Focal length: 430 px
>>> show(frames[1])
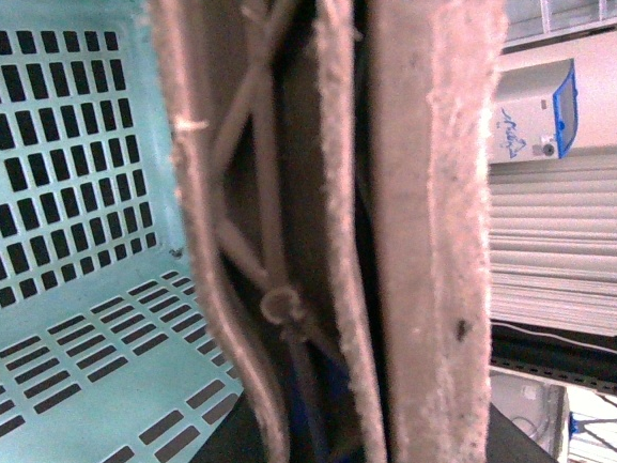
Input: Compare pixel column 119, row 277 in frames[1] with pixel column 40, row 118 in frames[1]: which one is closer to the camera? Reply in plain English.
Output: The nearer one is pixel column 40, row 118 in frames[1].
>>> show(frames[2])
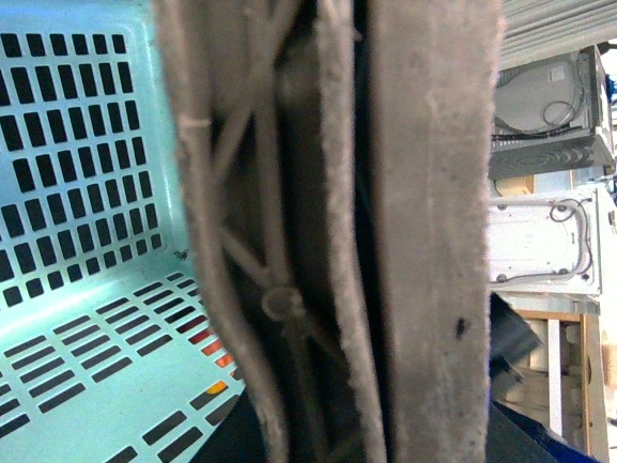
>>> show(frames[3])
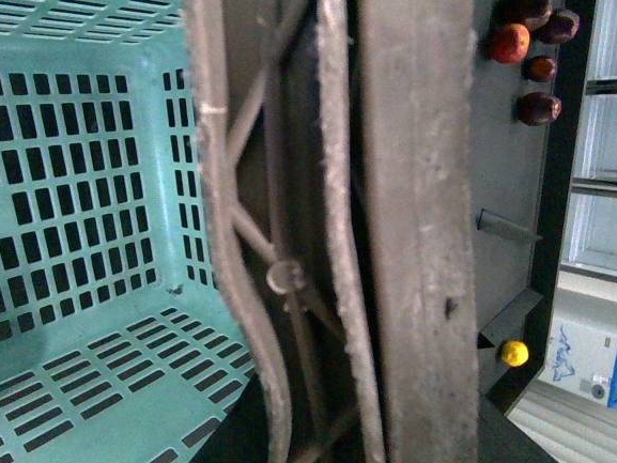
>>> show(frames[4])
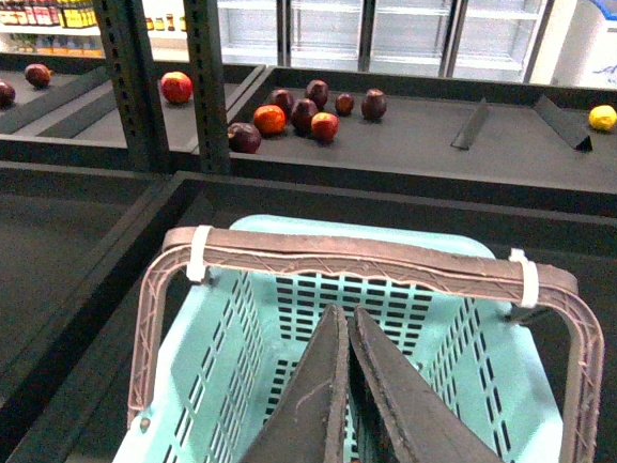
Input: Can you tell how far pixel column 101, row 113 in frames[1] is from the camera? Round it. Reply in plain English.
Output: The depth is 13 centimetres.
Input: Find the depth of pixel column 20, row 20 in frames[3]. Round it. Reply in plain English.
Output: Roughly 23 centimetres.
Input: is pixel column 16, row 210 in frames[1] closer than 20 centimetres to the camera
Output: Yep.
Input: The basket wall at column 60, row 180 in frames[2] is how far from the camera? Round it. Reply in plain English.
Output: Its depth is about 28 centimetres.
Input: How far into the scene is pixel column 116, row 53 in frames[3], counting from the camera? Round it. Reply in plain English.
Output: Close to 28 centimetres.
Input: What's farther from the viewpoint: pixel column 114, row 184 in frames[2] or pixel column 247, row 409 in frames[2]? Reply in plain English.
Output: Pixel column 114, row 184 in frames[2] is farther.
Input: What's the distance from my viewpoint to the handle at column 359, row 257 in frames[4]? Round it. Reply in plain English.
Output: The depth is 26 centimetres.
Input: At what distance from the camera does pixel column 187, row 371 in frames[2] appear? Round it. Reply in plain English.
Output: 26 centimetres or so.
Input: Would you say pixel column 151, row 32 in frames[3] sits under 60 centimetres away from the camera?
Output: Yep.
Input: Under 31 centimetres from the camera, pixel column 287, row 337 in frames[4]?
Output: Nope.
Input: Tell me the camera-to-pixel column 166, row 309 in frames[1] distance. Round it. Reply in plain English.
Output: 14 centimetres.
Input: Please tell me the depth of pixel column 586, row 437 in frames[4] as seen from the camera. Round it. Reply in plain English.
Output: I'd estimate 25 centimetres.
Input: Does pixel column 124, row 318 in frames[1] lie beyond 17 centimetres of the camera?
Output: Nope.
